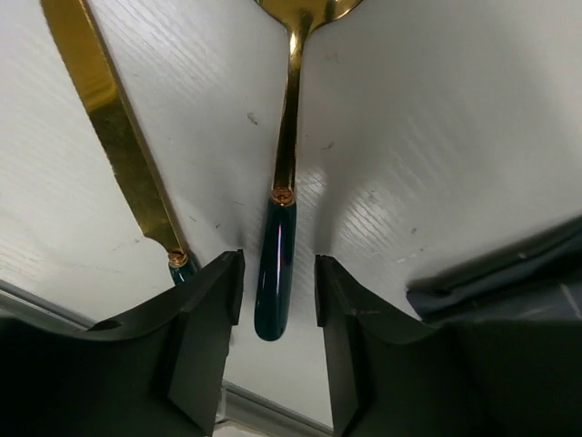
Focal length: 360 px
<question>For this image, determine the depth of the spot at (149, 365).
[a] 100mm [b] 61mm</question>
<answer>b</answer>
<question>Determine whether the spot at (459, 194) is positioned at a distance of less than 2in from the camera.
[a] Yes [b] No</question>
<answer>b</answer>
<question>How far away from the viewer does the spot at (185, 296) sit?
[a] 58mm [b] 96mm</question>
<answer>b</answer>
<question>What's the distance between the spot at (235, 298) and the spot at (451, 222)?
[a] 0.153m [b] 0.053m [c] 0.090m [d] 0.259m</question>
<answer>c</answer>
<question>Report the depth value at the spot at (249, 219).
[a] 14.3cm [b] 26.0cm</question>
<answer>a</answer>
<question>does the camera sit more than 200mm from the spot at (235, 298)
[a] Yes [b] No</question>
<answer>b</answer>
